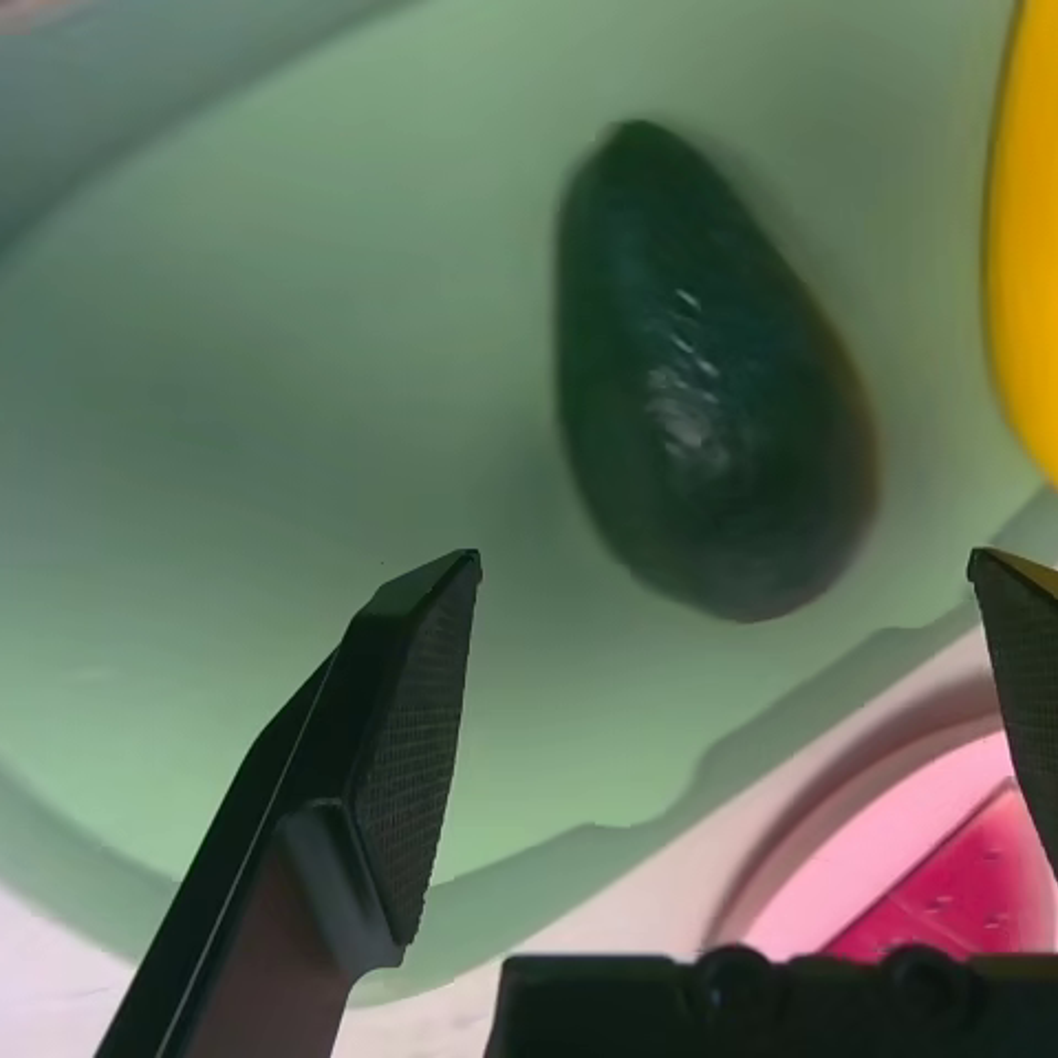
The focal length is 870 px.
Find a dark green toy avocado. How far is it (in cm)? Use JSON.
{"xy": [715, 430], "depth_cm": 15.2}
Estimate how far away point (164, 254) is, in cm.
15.4
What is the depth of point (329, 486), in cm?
17.8
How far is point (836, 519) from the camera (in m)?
0.17
